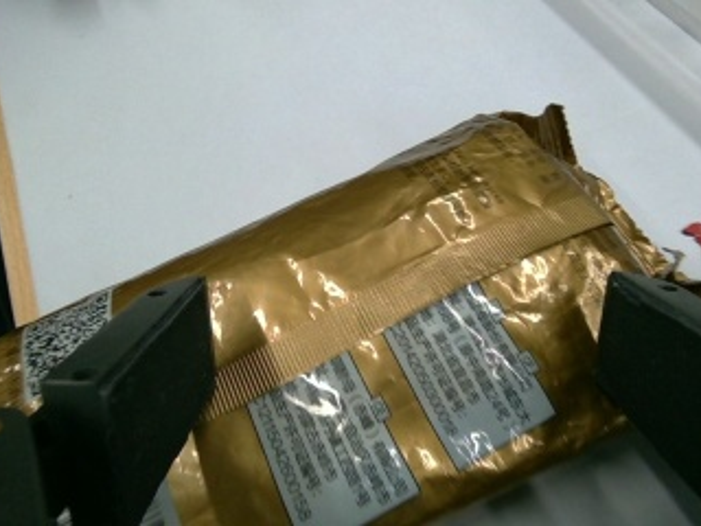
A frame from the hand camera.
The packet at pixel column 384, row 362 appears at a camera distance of 0.095 m.
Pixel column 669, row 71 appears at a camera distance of 0.157 m.
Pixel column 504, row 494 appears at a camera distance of 0.106 m.
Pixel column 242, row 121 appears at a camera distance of 0.166 m.
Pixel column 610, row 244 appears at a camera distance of 0.104 m.
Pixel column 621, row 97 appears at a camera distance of 0.154 m.
